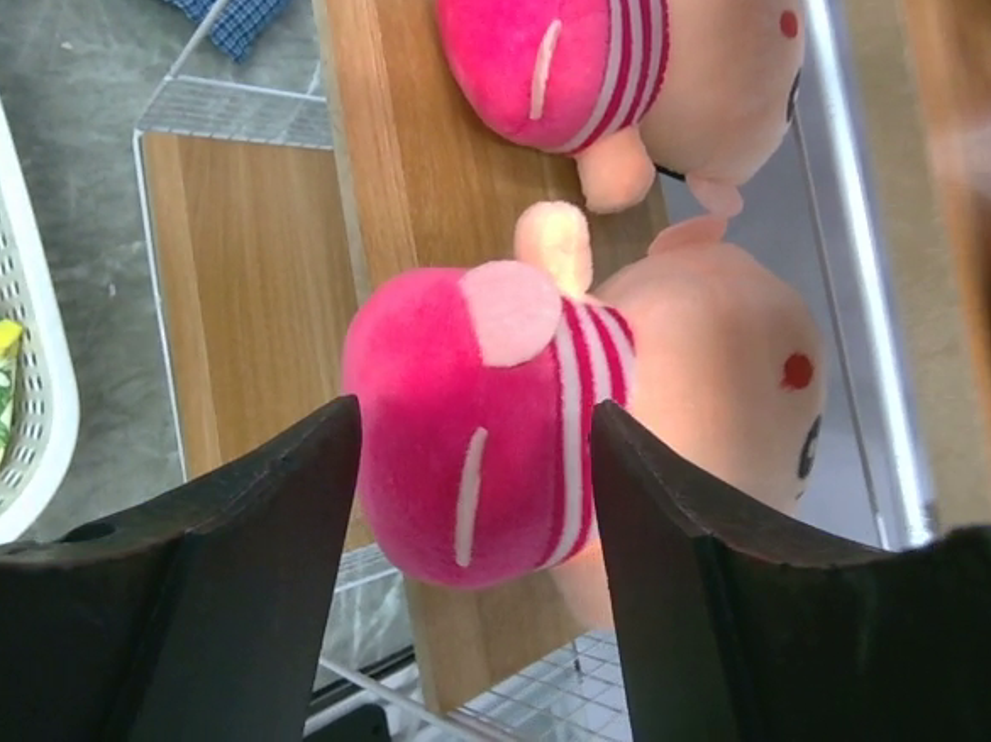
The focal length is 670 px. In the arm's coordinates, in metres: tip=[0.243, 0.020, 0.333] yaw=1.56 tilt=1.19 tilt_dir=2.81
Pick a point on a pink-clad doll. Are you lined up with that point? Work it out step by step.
Pink-clad doll: pixel (627, 63)
Spot straight below the gripper: (437, 418)
Error right in the picture ≈ 0.080 m
Error up in the picture ≈ 0.130 m
Picture right, in the arm's axes = (cos(yaw), sin(yaw)) = (cos(1.56), sin(1.56)) = (0.011, 1.000)
Picture up, in the arm's axes = (-sin(yaw), cos(yaw)) = (-1.000, 0.011)
Move = error right × picture right + error up × picture up = 0.080 × (0.011, 1.000) + 0.130 × (-1.000, 0.011) = (-0.129, 0.081) m
Target = tip + move = (0.243, 0.020) + (-0.129, 0.081) = (0.114, 0.101) m
Distance to move = √((-0.129)² + 0.081²) = 0.152 m
Lined up (within 0.02 m)? 0.152 ≥ 0.02, so no
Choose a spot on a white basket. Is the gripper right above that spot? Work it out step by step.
White basket: pixel (14, 275)
Spot straight below the gripper: (437, 418)
Error right in the picture ≈ -0.083 m
Error up in the picture ≈ 0.075 m
Picture right, in the arm's axes = (cos(yaw), sin(yaw)) = (cos(1.56), sin(1.56)) = (0.011, 1.000)
Picture up, in the arm's axes = (-sin(yaw), cos(yaw)) = (-1.000, 0.011)
Move = error right × picture right + error up × picture up = -0.083 × (0.011, 1.000) + 0.075 × (-1.000, 0.011) = (-0.076, -0.082) m
Target = tip + move = (0.243, 0.020) + (-0.076, -0.082) = (0.167, -0.062) m
Distance to move = √((-0.076)² + (-0.082)²) = 0.112 m
Lined up (within 0.02 m)? 0.112 ≥ 0.02, so no
